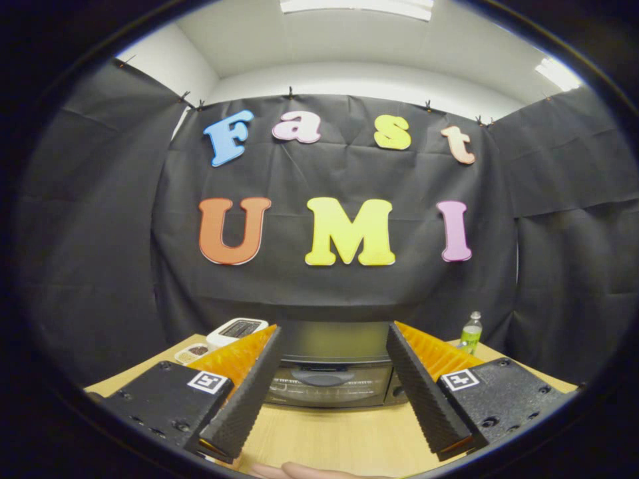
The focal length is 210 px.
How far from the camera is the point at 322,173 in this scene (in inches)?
33.67

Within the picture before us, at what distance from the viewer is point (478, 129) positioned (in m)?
0.875

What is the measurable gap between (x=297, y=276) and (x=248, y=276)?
18.3 centimetres

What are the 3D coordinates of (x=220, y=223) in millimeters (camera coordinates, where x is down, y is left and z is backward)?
(-75, 397, -791)

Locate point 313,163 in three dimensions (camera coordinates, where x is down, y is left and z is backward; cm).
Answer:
(-36.8, 3.1, -85.9)

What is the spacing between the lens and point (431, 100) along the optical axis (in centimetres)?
94.4

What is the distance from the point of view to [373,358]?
12.63 inches

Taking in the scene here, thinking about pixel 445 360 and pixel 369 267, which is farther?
pixel 369 267

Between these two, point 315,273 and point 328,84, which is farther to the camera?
point 328,84

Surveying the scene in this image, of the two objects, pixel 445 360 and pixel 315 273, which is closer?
pixel 445 360

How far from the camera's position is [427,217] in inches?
31.72

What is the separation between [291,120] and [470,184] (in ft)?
3.116

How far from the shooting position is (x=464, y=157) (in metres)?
0.849

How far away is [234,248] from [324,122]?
78.4cm

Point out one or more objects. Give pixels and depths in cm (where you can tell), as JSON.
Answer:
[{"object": "table", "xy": [335, 432]}, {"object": "toaster oven", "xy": [329, 372], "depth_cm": 29.6}, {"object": "wall", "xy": [103, 265]}, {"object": "bottle", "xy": [470, 332], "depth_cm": 41.9}]

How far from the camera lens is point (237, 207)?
81.2cm

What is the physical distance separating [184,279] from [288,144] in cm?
79.5

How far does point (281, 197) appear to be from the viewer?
82.9cm
